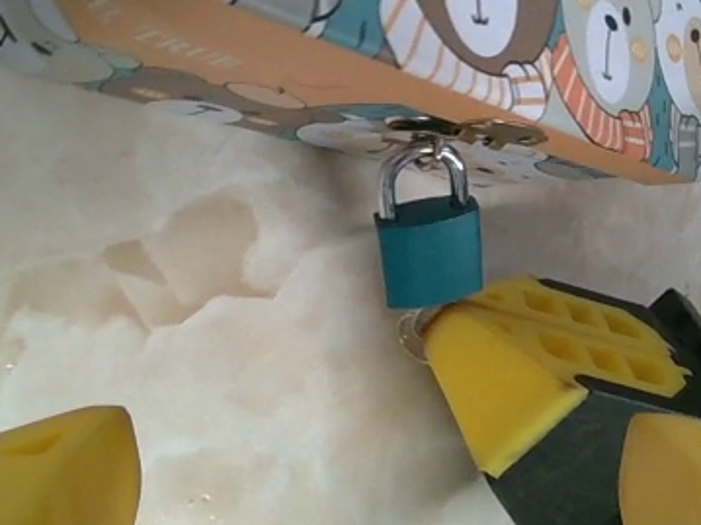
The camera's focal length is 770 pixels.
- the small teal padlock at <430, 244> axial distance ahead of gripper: 8.3 cm
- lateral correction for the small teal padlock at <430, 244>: Right
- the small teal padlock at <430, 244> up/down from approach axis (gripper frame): Down: 2.1 cm
